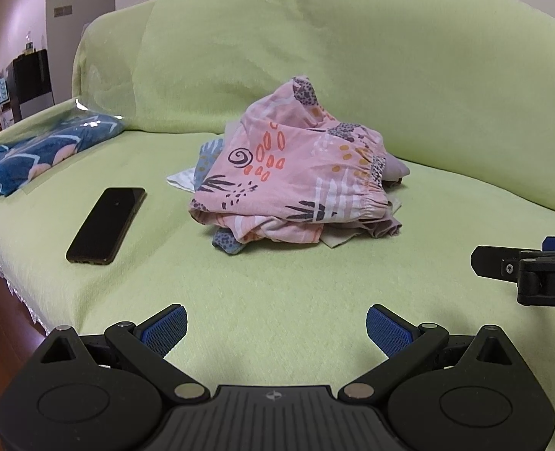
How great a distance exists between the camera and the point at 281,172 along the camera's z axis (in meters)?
0.364

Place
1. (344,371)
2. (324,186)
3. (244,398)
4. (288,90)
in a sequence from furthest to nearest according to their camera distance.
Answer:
(288,90)
(324,186)
(344,371)
(244,398)

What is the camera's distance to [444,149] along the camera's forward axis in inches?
21.95

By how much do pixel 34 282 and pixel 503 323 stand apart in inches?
26.90

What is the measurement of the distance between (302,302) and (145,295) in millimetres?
185

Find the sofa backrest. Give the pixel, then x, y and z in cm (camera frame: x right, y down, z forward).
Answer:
(430,79), at (32.4, -31.5, 48.9)

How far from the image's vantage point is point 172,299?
307 millimetres

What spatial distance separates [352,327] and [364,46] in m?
0.557

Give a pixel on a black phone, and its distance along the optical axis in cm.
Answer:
(107, 224), 42.2 cm

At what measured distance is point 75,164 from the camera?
0.668m

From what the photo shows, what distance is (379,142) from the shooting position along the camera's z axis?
39.1cm

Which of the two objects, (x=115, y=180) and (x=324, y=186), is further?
(x=115, y=180)

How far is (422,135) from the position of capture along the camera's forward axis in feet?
1.849

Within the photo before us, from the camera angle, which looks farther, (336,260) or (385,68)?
(385,68)

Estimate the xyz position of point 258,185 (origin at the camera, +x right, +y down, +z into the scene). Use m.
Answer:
(-0.024, -0.050, 0.361)

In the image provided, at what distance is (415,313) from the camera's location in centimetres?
27.2

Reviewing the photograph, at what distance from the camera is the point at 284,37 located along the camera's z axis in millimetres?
564

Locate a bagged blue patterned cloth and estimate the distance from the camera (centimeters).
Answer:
(48,151), 64.5 centimeters

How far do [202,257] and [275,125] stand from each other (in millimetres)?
209

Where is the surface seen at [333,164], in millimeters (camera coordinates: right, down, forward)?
(69, -76, 343)
